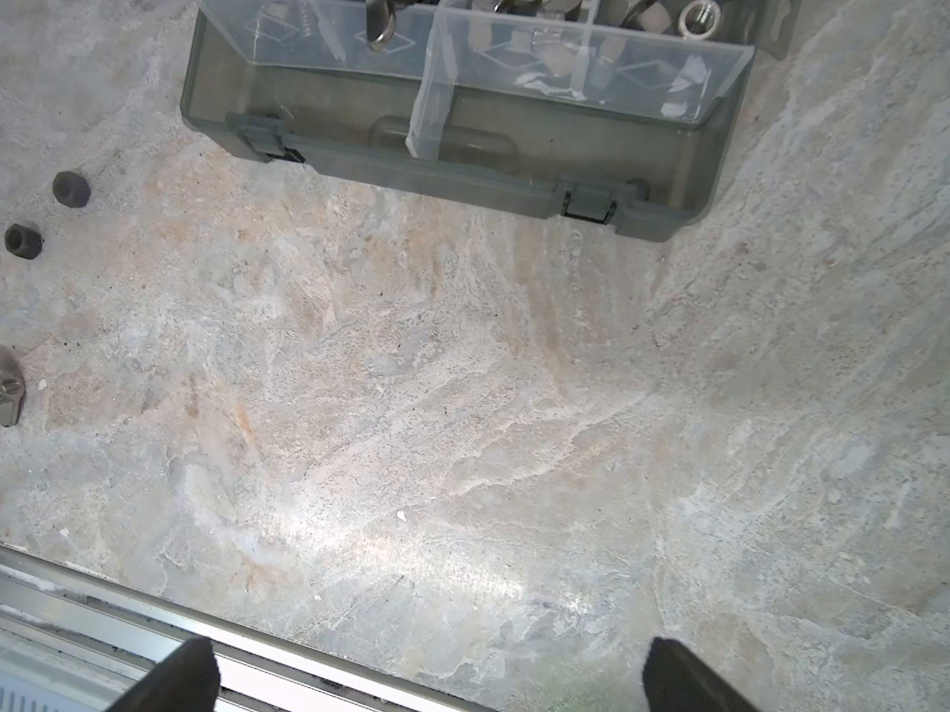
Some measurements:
**How far is the grey organizer box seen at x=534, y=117 in front of your fingers, counting only the direction they point in cm?**
25.0cm

**What left/right and up/down correction puts the grey organizer box dead ahead of the jaws in cm?**
6.8cm right, 11.8cm up

